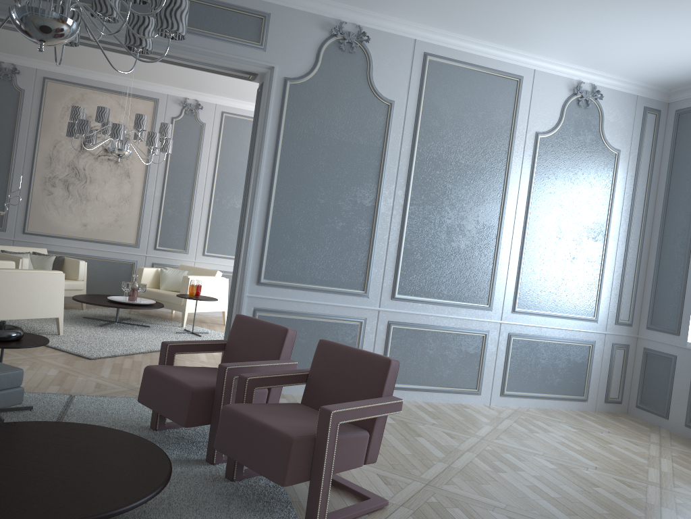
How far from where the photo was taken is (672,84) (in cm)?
486

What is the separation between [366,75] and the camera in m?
4.30

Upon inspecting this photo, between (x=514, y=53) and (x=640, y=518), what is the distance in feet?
10.8

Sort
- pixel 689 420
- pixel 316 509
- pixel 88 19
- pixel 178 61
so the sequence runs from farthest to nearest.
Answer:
pixel 689 420 → pixel 178 61 → pixel 88 19 → pixel 316 509

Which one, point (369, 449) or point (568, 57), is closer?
point (369, 449)

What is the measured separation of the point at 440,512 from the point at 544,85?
3.45 m

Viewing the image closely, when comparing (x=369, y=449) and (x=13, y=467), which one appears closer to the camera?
(x=13, y=467)

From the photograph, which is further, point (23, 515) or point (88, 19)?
point (88, 19)

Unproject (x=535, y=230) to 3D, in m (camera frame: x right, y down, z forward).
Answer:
(1.51, -0.14, 4.76)

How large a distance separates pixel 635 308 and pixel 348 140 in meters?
2.86

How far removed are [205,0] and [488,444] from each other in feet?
11.0

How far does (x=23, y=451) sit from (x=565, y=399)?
4112mm

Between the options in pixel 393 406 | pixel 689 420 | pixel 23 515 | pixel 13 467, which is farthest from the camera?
pixel 689 420

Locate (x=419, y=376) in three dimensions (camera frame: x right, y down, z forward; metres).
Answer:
(0.56, 0.96, 4.51)

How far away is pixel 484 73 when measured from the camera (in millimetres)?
4577

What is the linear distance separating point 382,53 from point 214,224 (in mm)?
3947

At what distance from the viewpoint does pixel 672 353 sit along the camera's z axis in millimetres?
4734

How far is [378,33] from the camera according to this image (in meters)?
4.31

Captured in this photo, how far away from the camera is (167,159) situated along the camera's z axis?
738 cm

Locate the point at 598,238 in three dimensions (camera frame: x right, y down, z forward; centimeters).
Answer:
(208, -9, 493)

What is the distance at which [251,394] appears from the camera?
259 centimetres

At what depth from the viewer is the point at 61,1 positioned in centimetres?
213

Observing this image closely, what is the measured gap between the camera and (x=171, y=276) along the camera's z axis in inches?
271
